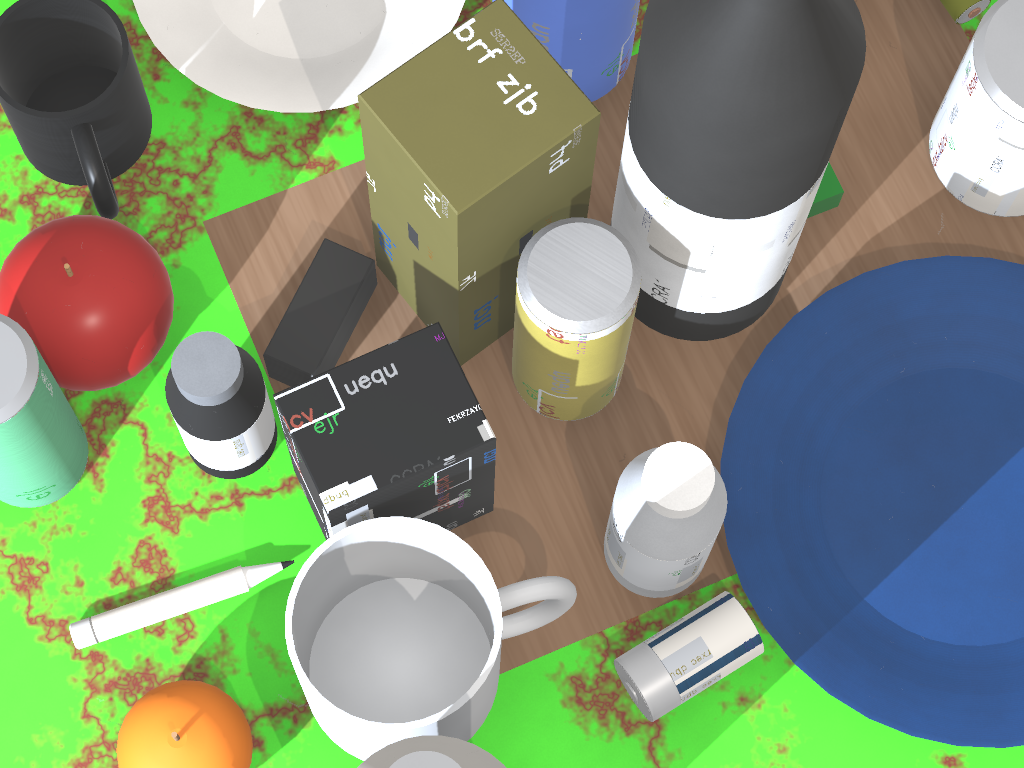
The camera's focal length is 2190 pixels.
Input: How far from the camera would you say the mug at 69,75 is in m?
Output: 1.097 metres.
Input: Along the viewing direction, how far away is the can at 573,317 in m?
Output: 0.924 metres.
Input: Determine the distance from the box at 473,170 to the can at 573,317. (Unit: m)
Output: 0.084 metres.
